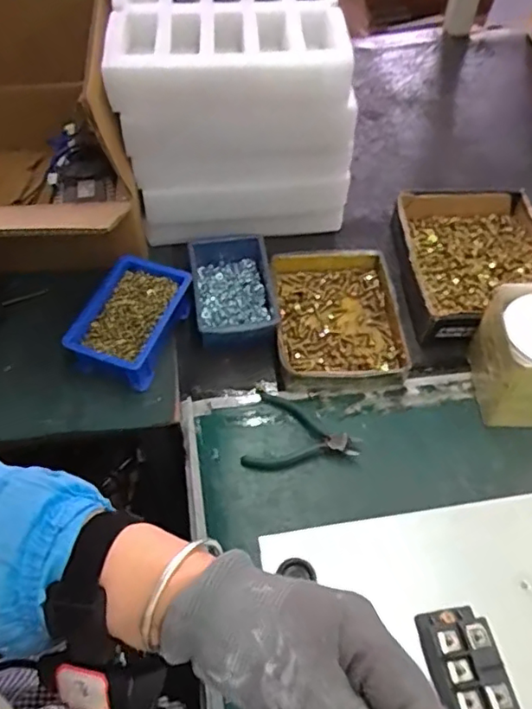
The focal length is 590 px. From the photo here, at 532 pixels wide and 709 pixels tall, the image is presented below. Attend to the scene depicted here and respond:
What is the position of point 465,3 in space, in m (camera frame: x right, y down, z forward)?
(0.366, -0.644, 1.090)

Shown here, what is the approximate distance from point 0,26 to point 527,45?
0.899 m

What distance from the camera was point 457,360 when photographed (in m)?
0.693

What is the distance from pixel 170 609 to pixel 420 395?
0.439 m

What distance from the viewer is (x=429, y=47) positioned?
111.5 centimetres

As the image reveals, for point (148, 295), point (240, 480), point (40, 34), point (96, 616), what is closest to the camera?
point (96, 616)

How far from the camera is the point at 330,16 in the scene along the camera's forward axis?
66.5 centimetres

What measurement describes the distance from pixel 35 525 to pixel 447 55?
1.118 m

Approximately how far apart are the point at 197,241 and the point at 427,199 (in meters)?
0.306

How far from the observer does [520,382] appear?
576mm

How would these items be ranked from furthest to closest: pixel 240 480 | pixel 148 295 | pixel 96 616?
pixel 148 295
pixel 240 480
pixel 96 616

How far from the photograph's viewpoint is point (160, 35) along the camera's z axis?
25.67 inches

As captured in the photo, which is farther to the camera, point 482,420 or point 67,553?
point 482,420

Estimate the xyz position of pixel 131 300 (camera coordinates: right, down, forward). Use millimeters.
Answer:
(-159, -64, 682)

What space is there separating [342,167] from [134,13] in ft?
0.956

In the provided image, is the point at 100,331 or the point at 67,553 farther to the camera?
the point at 100,331

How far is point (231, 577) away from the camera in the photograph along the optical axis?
0.291 metres

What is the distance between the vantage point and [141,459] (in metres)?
0.765

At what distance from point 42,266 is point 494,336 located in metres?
0.525

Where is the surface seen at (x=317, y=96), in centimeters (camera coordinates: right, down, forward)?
(5.4, -26.8, 60.9)

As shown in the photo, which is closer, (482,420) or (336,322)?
(482,420)

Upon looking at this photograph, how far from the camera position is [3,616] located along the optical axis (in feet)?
1.016

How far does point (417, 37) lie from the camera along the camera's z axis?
1.132 m
